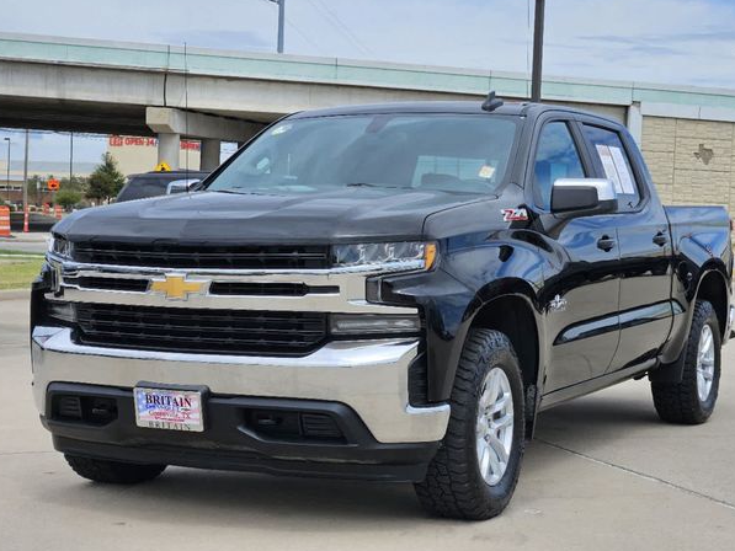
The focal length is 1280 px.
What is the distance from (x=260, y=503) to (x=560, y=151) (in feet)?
8.30

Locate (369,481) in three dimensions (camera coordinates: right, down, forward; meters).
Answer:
(0.01, 0.84, 5.18)

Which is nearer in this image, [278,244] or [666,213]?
[278,244]

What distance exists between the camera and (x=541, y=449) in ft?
24.2

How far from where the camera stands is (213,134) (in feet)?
166

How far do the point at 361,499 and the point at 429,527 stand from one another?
597 millimetres

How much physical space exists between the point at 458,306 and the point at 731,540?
1.52 m

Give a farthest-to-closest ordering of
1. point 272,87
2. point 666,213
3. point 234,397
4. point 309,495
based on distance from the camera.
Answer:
point 272,87 > point 666,213 > point 309,495 > point 234,397

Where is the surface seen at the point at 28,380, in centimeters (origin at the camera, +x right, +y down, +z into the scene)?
(-260, 81, 984)

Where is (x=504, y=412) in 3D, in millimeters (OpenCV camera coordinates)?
(611, 613, 5716)

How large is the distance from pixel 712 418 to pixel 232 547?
183 inches

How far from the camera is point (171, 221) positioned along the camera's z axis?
5370 mm

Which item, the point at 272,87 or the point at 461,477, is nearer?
the point at 461,477

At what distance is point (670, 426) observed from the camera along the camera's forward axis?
842 cm

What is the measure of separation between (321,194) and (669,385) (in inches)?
134

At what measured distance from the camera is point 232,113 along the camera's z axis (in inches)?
1924

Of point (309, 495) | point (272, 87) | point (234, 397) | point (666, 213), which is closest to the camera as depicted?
point (234, 397)

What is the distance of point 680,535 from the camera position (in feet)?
17.7

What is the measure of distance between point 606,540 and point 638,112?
46577 millimetres

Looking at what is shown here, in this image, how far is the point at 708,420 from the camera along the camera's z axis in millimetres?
8620

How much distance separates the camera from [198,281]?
5212 millimetres

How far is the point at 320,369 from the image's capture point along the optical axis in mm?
4980

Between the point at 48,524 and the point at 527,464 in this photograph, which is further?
the point at 527,464
